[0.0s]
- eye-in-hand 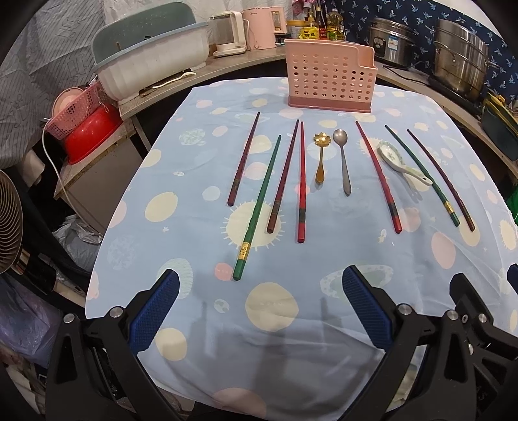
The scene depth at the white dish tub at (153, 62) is 42 cm.
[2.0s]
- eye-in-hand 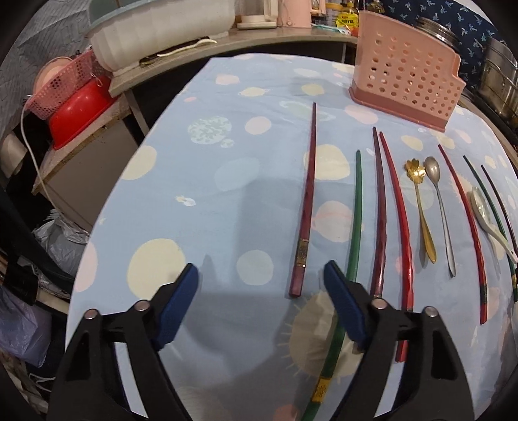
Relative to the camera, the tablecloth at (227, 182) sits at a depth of 17 cm.
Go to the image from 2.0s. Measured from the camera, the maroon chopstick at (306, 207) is 15 cm away.
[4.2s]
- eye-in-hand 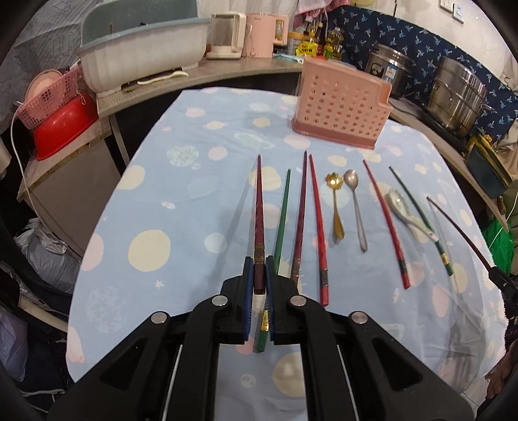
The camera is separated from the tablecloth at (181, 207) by 23 cm.
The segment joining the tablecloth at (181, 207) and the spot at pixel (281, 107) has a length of 34 cm.
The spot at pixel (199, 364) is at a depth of 4 cm.
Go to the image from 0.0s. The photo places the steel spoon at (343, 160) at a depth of 27 cm.
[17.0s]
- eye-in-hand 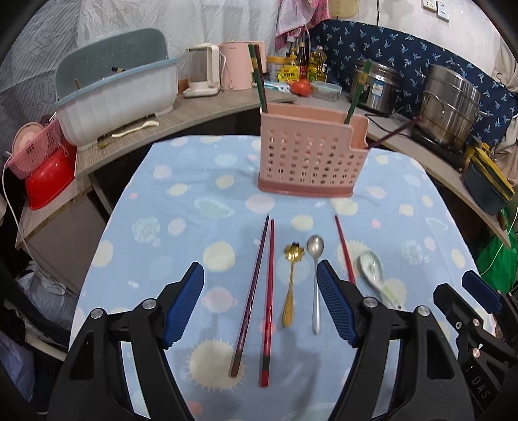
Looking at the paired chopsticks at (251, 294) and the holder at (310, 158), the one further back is the holder.
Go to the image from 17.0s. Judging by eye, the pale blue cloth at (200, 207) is 33 cm from the camera.
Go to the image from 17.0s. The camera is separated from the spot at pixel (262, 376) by 16 cm.
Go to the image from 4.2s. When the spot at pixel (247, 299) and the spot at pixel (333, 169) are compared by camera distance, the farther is the spot at pixel (333, 169).
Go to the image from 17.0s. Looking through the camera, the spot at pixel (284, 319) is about 20 cm away.
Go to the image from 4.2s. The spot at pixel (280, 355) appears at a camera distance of 14 cm.
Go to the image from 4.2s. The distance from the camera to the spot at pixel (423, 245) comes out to 22 cm.
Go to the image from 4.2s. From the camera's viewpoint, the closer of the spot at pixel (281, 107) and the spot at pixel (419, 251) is the spot at pixel (419, 251).
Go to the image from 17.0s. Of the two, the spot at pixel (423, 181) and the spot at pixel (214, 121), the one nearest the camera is the spot at pixel (423, 181).
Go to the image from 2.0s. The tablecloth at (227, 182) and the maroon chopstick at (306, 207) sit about 7 cm from each other.
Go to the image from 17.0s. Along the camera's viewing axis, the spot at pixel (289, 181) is 34 cm out.
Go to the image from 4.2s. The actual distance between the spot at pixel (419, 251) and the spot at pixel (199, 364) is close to 31 cm.
